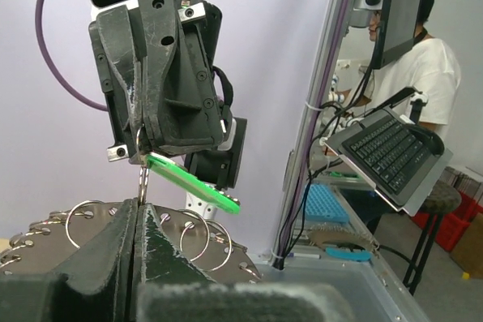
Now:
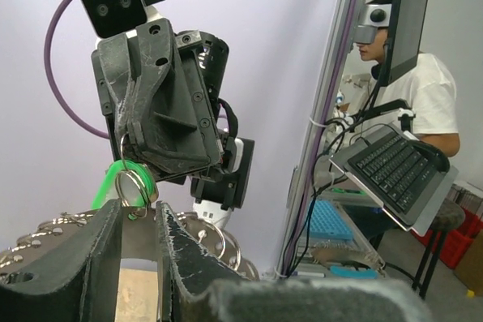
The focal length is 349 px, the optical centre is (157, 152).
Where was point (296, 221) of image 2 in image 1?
[291, 204]
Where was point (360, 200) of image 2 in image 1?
[357, 184]
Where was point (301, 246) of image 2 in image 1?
[296, 229]
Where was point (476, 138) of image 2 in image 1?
[474, 122]
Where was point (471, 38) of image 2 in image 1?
[473, 21]
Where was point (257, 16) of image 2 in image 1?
[253, 0]
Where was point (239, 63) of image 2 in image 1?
[236, 48]
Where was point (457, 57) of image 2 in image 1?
[459, 41]
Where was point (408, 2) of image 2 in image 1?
out of view
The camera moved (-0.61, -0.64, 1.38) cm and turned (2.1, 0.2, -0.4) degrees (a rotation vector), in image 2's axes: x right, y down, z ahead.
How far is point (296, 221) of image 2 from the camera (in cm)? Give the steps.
In image 1: (291, 204)
Lens distortion: small
With the camera's turn undone = (291, 204) rotated by (-2.1, -0.2, 0.4) degrees = (290, 218)
Shift in x = 290 - 296 = -6 px, too small to triangulate
Depth ≈ 78.7 cm
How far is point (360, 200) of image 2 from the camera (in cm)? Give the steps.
In image 1: (357, 184)
Lens distortion: small
With the camera's turn undone = (357, 184) rotated by (-2.1, -0.2, 0.4) degrees = (356, 198)
Shift in x = 356 - 360 = -4 px, too small to triangulate
Depth ≈ 129.3 cm
